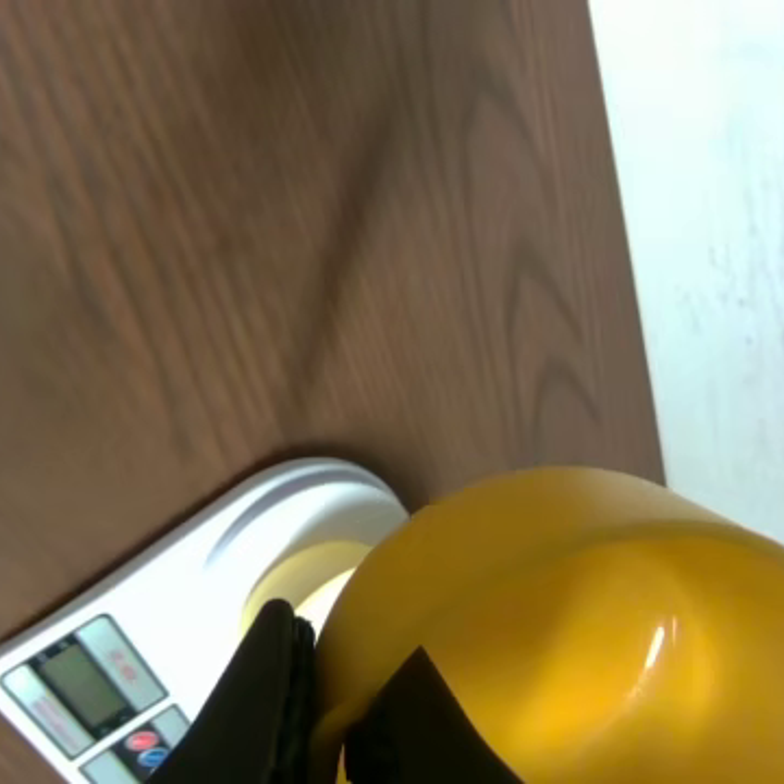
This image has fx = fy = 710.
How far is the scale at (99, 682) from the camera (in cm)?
34.7
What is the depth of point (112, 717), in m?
0.348
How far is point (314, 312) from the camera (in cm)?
37.1
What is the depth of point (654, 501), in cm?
8.7
